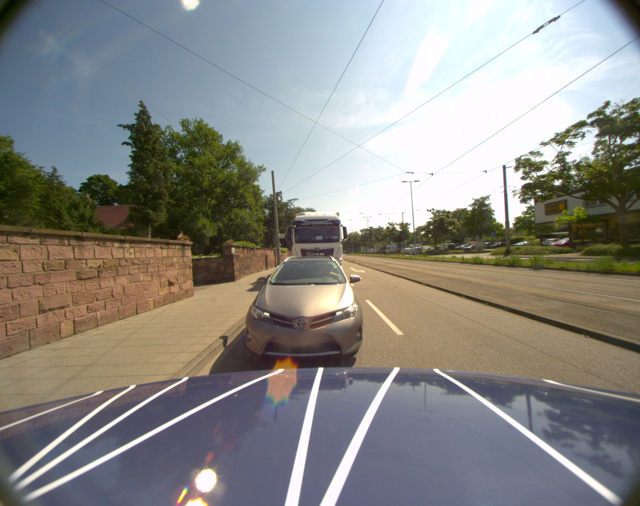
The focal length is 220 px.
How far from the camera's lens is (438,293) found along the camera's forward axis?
8479 mm

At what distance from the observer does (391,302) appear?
7.21 metres

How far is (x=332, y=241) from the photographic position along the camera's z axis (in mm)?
10688

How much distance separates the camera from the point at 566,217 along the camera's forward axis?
22.9 metres

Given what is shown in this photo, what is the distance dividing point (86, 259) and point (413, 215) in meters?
30.3

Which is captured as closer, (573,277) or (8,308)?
(8,308)

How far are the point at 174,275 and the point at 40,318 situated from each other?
11.3 feet

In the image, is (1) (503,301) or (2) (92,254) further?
(1) (503,301)

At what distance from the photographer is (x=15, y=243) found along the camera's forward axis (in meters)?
3.47

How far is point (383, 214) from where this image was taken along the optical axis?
25.5 metres

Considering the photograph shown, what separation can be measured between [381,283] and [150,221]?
14.1 m

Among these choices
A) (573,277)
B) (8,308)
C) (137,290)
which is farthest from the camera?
(573,277)

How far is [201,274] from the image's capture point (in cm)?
1290

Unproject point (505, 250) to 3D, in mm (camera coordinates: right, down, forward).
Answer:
(21497, -602, 26236)

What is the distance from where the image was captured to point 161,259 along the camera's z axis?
6662mm

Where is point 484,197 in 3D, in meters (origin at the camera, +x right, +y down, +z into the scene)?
(29.13, -10.40, 40.12)

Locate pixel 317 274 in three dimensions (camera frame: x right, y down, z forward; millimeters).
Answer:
(-84, 421, 5057)

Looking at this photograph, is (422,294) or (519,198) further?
(519,198)

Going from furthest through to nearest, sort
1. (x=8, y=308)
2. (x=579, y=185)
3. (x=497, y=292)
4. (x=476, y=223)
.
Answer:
1. (x=476, y=223)
2. (x=579, y=185)
3. (x=497, y=292)
4. (x=8, y=308)

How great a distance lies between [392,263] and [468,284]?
14705mm

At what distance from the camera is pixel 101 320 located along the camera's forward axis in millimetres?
4722

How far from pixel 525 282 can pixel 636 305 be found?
11.9 feet

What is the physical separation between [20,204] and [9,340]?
36755 mm
